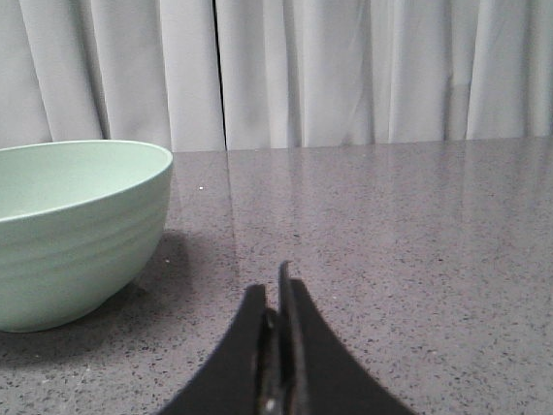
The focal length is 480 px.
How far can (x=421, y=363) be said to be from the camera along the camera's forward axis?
0.272m

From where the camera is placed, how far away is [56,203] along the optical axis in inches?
16.30

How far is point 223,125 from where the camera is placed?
78.0 cm

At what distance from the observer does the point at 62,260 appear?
262 mm

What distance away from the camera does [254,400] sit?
0.069m

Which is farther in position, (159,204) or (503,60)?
(503,60)

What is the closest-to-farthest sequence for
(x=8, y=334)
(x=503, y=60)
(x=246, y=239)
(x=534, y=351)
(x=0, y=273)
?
(x=0, y=273), (x=534, y=351), (x=8, y=334), (x=246, y=239), (x=503, y=60)

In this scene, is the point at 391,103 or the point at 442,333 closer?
the point at 442,333

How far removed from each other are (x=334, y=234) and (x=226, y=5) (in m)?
0.433

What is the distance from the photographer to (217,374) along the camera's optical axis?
7.6cm

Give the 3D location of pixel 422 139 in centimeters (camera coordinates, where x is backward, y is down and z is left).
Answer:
(-76.4, -10.9, -23.2)

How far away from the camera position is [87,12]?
0.720 m

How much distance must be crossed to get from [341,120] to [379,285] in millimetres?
451

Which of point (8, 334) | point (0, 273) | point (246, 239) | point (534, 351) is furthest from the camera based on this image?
point (246, 239)

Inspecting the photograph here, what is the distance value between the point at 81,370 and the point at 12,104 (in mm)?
630

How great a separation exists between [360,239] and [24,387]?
277mm

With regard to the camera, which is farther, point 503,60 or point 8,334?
point 503,60

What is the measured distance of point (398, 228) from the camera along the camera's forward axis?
0.448m

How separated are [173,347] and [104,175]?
0.606ft

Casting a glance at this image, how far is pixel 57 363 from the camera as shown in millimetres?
285

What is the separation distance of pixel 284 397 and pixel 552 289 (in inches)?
11.94

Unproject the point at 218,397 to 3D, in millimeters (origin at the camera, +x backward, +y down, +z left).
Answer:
(-70, 27, 8)

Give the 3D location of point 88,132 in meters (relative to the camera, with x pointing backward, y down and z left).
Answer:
(-0.775, -0.123, 0.307)
